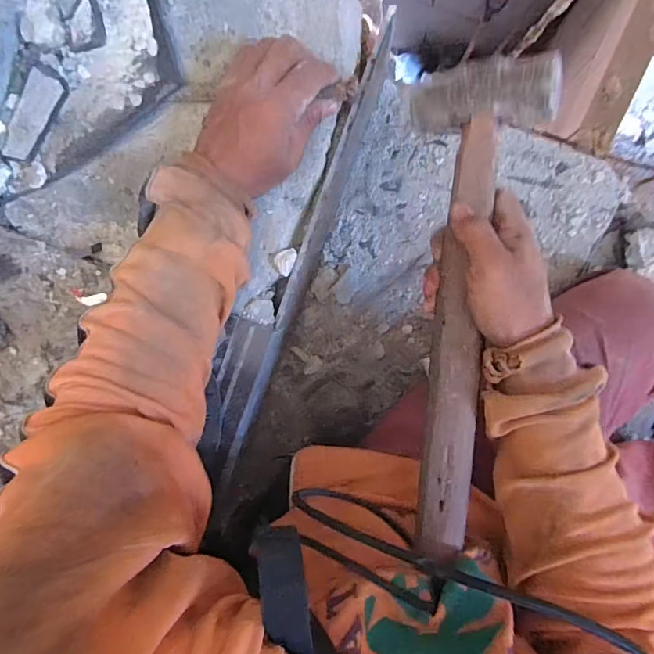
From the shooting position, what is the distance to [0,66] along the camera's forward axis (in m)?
0.373

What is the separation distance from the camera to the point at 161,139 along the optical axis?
395mm

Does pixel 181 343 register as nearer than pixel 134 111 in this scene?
Yes

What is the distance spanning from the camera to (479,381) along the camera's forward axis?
34.0cm

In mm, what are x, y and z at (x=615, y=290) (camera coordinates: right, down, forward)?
(283, -36, 452)

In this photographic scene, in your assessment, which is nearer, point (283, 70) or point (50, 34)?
point (283, 70)

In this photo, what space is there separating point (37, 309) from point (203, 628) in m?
0.321

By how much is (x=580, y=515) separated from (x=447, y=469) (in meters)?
0.089

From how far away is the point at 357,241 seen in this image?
550mm

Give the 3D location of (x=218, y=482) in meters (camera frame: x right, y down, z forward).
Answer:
(-0.097, 0.139, 0.413)

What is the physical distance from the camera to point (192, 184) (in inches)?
13.10

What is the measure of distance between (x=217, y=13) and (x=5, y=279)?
0.974 ft

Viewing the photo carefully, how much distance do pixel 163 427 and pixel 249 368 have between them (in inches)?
3.65

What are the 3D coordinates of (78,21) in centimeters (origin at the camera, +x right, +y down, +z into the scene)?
(-19.8, -24.4, 36.7)

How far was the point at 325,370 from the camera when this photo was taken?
0.574m

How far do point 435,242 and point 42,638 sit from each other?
0.317m

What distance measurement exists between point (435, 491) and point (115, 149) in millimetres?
386

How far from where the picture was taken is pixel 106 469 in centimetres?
27.2

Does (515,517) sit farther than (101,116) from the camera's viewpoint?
No

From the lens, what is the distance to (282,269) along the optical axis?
15.64 inches

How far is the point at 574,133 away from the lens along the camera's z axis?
1295 mm
